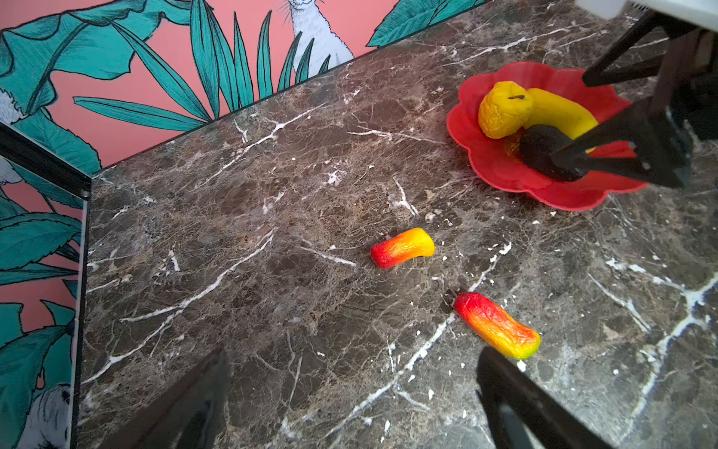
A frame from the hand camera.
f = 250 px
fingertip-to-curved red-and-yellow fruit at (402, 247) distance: 234 mm
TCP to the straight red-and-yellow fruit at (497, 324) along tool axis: 125 mm
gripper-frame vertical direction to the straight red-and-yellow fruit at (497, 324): down
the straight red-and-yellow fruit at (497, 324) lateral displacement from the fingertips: right 154 mm
